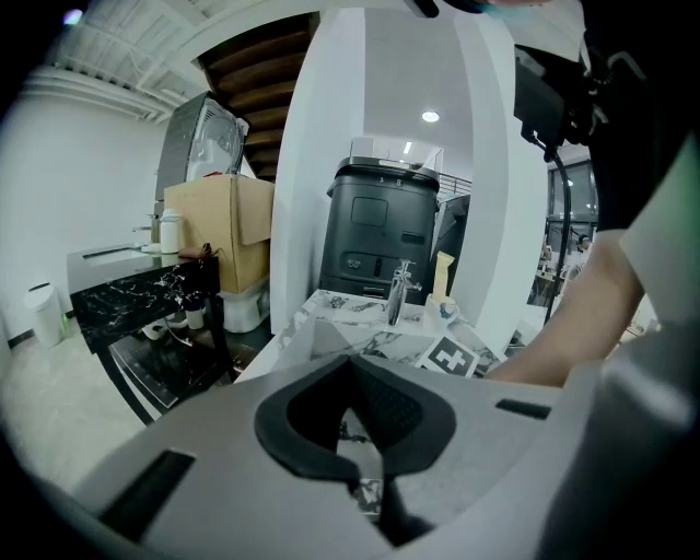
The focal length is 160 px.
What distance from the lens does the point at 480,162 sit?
1.568ft

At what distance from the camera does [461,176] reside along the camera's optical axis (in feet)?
15.852

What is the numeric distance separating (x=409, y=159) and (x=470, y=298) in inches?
240.60

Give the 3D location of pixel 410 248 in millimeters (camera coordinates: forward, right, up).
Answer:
(745, 290, 135)

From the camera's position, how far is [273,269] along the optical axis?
0.744m

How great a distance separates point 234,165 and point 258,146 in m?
0.929

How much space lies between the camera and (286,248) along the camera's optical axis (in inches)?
28.12

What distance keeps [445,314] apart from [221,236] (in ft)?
2.561

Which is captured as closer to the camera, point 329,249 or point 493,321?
point 493,321

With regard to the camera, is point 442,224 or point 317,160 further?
point 442,224

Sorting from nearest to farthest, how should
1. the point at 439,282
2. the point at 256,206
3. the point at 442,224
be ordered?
the point at 439,282
the point at 256,206
the point at 442,224

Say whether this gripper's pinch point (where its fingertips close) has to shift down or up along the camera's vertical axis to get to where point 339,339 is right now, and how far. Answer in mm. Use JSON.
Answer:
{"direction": "down", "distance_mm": 108}

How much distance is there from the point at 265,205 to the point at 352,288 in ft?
1.813

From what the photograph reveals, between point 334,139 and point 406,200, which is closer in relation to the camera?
point 406,200

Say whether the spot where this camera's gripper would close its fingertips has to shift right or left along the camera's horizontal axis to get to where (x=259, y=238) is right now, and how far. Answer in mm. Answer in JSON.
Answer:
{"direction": "left", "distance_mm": 383}

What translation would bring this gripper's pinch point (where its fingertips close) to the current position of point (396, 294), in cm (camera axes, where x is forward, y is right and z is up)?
(29.2, 11.0, 1.0)

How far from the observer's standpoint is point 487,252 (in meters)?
0.464

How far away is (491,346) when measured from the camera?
0.954ft

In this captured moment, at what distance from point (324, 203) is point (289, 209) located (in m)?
0.500

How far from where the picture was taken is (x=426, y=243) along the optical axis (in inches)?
29.32

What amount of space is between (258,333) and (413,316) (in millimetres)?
1044

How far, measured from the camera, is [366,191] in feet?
2.284

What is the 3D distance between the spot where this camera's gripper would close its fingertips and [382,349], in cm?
33.3

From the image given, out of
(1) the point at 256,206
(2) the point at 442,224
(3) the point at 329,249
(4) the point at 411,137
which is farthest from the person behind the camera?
(4) the point at 411,137

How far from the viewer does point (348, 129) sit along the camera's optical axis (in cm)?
141.6

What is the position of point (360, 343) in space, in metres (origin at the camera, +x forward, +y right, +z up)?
(0.407, 0.029, -0.172)

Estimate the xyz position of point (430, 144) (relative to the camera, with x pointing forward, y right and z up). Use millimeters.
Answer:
(4369, 2745, 4481)
